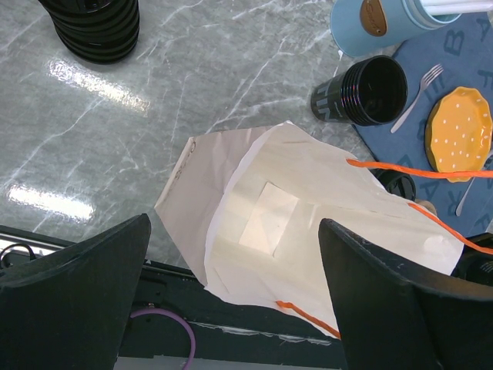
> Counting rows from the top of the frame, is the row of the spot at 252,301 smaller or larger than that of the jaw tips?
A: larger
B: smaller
A
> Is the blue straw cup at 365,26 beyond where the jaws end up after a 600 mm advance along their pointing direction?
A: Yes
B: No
B
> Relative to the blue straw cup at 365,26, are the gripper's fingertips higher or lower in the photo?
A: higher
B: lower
B
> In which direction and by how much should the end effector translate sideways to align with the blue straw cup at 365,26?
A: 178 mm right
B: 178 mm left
A
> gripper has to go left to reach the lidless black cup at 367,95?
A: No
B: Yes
A
